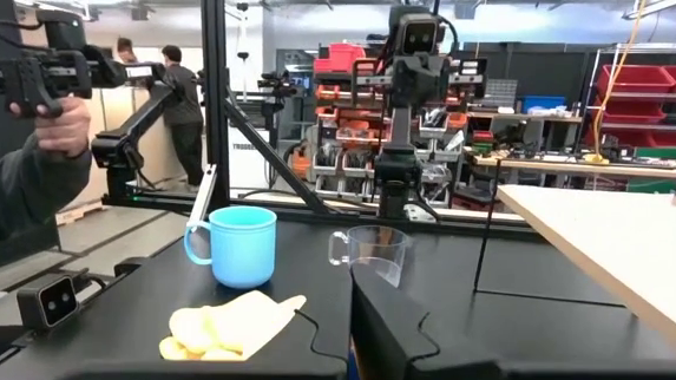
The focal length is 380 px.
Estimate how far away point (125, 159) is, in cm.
87.7
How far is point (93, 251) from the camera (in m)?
2.845
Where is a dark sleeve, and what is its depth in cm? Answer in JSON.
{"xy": [40, 178], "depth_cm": 51.2}
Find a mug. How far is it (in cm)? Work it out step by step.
Position in the image: (253, 251)
Edge pixels: (230, 207), (230, 286)
Apparent span = 286 − 207 = 79 px
Physical span ≈ 10.8 cm
Distance = focal length × physical span / apparent span = 380 × 10.8 / 79 = 51.9 cm
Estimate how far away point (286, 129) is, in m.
3.662
